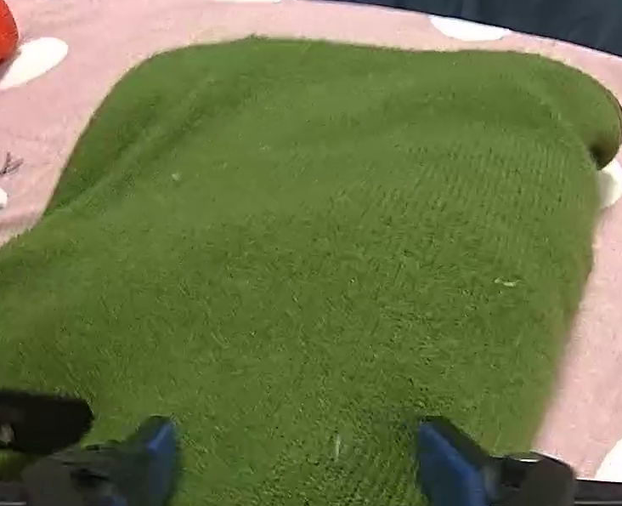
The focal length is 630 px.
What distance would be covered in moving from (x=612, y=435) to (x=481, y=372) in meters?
0.076

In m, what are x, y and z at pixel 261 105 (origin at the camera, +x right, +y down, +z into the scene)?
(-0.021, -0.064, 0.268)

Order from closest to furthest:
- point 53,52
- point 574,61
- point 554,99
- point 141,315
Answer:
point 141,315
point 554,99
point 574,61
point 53,52

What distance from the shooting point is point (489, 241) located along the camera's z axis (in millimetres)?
189

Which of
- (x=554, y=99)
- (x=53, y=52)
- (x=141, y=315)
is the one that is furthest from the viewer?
(x=53, y=52)

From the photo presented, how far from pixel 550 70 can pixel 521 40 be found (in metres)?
0.171

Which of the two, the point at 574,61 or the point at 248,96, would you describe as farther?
the point at 574,61

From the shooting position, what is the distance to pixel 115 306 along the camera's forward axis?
19.4cm

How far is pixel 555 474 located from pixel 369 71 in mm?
224

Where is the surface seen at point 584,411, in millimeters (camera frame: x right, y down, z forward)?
(101, 57, 212)

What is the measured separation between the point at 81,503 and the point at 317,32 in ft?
1.351

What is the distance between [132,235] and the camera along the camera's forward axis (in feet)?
0.706

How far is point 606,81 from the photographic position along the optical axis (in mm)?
364

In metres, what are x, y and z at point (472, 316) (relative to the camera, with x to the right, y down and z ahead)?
(0.046, 0.018, 0.176)

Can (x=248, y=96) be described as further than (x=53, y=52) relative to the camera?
No

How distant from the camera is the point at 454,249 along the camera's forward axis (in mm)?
186

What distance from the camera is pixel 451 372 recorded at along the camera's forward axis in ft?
0.549

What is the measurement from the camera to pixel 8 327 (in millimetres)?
207

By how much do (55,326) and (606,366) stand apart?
20.1cm

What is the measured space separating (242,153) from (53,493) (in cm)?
17.9

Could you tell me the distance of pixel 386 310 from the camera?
0.177 m

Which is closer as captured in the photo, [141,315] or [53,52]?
[141,315]

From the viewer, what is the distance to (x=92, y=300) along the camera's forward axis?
0.649 feet
